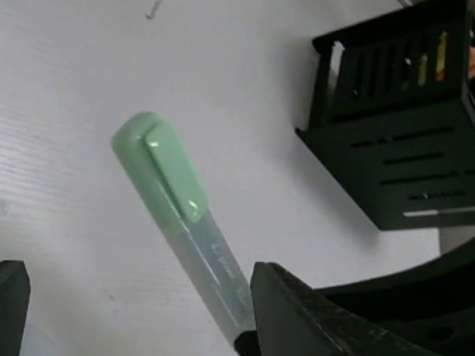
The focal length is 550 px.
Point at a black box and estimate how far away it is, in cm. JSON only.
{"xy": [404, 132], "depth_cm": 42.4}
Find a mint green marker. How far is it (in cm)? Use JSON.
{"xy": [148, 148], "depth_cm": 19.6}
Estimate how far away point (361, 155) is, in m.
0.466
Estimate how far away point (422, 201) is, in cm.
50.3
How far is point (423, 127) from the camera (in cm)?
41.1
